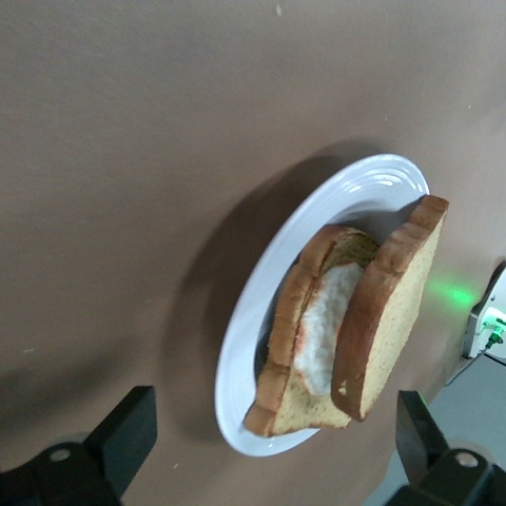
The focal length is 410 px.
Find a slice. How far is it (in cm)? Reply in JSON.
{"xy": [382, 311], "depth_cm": 21.6}
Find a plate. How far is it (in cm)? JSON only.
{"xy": [370, 194], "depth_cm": 24.9}
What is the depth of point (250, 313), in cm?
20.5
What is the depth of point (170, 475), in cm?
26.4
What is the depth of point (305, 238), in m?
0.218
